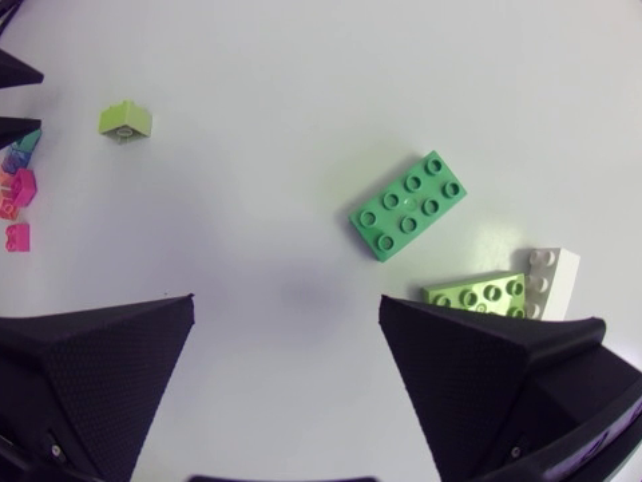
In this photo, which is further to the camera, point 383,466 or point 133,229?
point 133,229

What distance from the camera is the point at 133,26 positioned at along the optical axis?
209 mm

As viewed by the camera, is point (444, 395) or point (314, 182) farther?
point (314, 182)

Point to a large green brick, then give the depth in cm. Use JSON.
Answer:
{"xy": [411, 202], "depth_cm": 15.9}

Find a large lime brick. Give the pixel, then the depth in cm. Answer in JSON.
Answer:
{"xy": [479, 291], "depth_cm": 15.1}

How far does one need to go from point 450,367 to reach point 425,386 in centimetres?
1.6

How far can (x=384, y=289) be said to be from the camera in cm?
17.7

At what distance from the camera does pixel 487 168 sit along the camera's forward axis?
0.559ft

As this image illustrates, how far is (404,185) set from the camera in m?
0.159

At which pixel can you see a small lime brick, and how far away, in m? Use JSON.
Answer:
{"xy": [125, 121], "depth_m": 0.169}

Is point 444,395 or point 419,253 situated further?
point 419,253

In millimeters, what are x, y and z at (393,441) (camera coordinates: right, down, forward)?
(53, 137, 173)

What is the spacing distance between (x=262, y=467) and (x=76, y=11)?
0.588 meters

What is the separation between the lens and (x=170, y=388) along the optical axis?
193 mm

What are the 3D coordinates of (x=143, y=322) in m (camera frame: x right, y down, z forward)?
(-0.050, 0.024, 0.075)

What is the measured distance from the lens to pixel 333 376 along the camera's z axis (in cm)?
17.9

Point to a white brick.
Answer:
[554, 273]

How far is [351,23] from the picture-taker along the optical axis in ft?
0.599

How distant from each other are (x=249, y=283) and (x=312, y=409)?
94mm

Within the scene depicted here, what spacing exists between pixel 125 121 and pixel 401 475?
0.326m

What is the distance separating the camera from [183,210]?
0.194m
